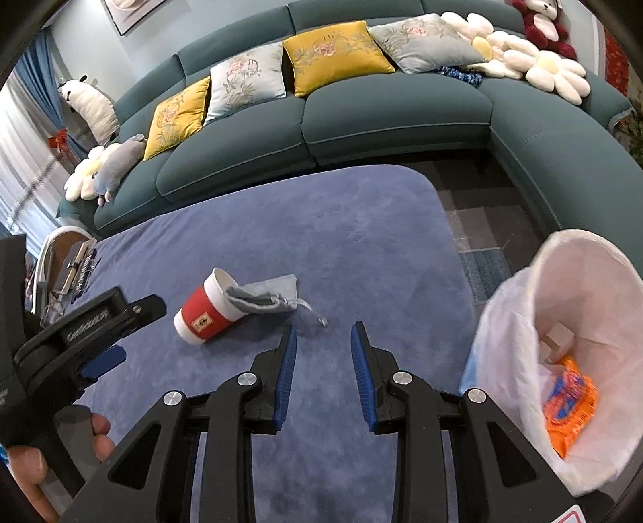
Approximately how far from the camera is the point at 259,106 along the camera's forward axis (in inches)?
34.95

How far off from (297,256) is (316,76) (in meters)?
0.937

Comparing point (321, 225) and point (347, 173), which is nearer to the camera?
point (321, 225)

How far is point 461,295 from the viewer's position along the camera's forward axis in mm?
251

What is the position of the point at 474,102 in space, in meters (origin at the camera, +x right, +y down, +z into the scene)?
(0.538, -0.594, 0.610)

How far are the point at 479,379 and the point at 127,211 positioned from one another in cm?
147.6

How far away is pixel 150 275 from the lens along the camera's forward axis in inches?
16.45

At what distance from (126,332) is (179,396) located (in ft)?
0.308

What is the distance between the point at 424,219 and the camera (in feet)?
1.052

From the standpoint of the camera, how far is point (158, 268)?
0.420m

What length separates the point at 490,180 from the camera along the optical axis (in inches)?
34.94

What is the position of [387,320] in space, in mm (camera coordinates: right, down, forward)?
(70, 54, 261)

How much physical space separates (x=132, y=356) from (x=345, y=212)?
1.433 ft

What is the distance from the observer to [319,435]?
8.35 inches

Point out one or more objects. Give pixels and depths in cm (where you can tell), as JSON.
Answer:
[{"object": "orange wrapper", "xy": [570, 406]}, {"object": "white bag", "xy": [518, 306], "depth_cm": 13.9}, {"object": "dark green sofa", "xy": [393, 117], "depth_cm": 69.6}, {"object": "small round side desk", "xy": [48, 250]}]

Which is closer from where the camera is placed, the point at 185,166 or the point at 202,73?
the point at 185,166

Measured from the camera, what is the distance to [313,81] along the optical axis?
83.8 cm

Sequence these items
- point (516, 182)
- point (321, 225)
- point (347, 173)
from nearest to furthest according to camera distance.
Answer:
point (321, 225) < point (347, 173) < point (516, 182)
